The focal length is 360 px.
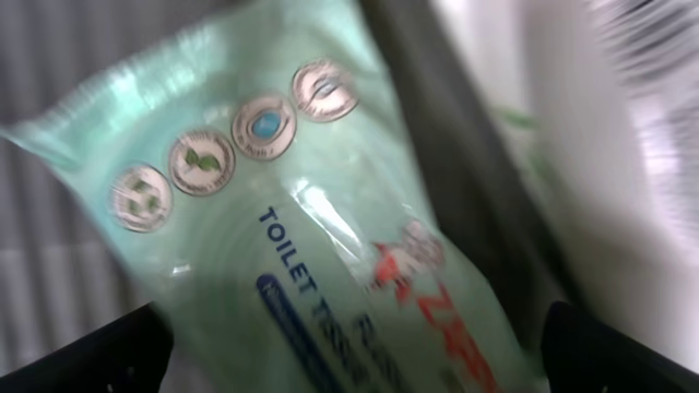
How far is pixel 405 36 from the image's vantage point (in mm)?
93

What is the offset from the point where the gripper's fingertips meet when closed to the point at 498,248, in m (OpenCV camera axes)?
(0.043, -0.020, 0.004)

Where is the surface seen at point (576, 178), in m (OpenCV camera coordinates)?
(0.062, -0.005, 0.097)

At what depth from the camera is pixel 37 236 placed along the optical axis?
10.4cm

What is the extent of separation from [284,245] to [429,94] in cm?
5.6

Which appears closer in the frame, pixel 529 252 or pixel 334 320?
pixel 334 320

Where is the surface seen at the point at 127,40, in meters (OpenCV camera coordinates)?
(-0.061, -0.043, 0.096)

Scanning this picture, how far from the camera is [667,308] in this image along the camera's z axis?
10.0cm

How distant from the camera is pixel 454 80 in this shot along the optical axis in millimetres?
94

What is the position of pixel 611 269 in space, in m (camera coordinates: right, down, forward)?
(0.074, 0.020, 0.099)

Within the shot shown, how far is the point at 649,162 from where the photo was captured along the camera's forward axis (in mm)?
95

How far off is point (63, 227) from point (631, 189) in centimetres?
16.3

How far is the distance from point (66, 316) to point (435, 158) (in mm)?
120

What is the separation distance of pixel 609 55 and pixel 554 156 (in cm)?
2.9

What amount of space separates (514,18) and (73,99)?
0.123 metres

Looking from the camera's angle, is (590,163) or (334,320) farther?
(590,163)

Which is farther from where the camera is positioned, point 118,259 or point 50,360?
point 118,259

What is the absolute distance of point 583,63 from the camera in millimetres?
92

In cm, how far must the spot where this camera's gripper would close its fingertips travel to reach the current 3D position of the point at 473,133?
6.2

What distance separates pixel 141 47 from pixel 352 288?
0.086 meters

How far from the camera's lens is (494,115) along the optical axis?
0.095 meters

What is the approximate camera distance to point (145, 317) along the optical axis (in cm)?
8.5

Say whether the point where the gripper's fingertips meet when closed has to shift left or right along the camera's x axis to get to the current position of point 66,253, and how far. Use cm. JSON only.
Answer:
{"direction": "left", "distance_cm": 8.4}

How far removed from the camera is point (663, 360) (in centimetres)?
6.3
